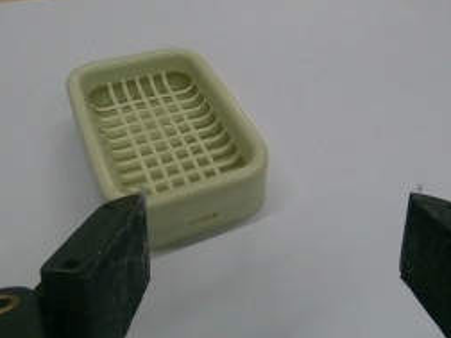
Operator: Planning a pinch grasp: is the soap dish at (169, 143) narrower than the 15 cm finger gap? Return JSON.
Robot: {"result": true}
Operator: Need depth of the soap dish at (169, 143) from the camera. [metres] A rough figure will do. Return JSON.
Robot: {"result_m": 0.22}
